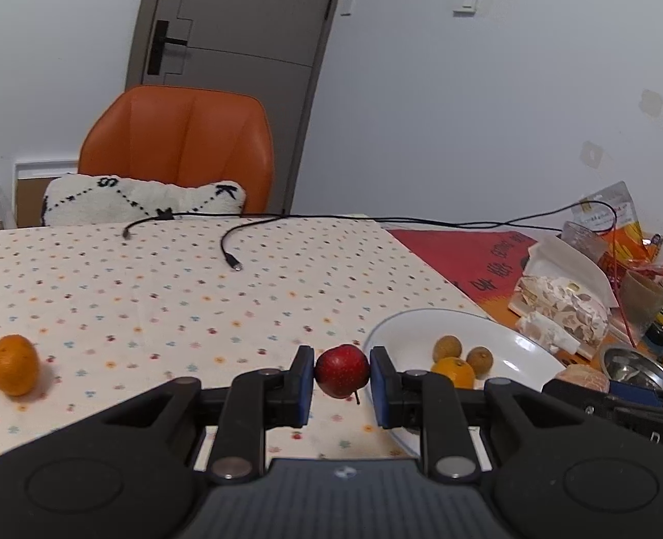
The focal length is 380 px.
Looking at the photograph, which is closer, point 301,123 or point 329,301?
point 329,301

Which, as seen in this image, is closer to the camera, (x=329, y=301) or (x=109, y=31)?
(x=329, y=301)

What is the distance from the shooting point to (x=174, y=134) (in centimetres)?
83.2

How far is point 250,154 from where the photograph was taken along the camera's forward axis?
0.82 meters

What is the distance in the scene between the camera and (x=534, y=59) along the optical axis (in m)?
0.79

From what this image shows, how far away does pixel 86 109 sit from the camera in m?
1.25

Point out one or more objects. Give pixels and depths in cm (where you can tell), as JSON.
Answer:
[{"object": "tangerine", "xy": [14, 365]}, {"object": "white plate", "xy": [516, 340], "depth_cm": 34.1}, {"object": "small red fruit", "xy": [342, 370], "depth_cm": 13.6}, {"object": "orange chair", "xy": [183, 148], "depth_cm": 85.3}]

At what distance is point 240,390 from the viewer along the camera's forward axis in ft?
0.30

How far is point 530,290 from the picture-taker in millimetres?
451

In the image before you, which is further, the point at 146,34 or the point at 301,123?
the point at 301,123

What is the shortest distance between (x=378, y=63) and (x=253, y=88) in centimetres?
59.4

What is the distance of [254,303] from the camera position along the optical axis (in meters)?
0.36

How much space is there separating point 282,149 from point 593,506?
190.2cm

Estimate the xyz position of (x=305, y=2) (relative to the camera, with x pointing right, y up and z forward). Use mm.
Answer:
(-131, 1240, 1463)

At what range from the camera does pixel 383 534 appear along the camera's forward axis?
1.77 inches

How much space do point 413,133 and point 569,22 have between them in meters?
0.65

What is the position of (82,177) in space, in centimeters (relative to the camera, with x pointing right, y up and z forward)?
(-56.3, 20.4, 71.1)

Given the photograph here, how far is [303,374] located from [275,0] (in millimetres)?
1801
